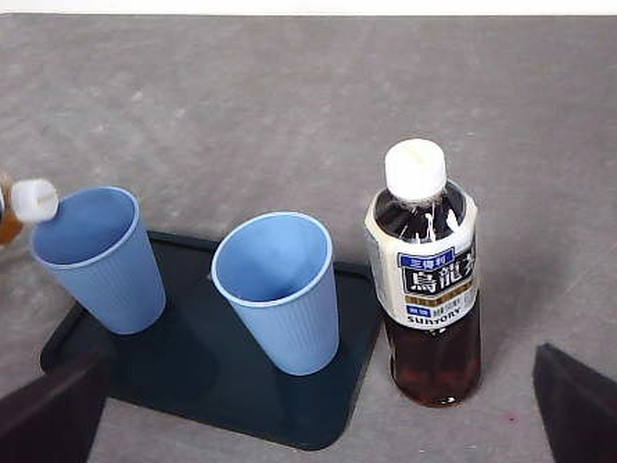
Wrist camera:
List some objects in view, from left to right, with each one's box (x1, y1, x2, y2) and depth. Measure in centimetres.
blue plastic cup: [31, 187, 166, 334]; 51.5 cm
black tray: [40, 232, 381, 451]; 49.7 cm
blue plastic cup: [212, 212, 340, 376]; 47.2 cm
dark bottle: [366, 139, 481, 406]; 32.4 cm

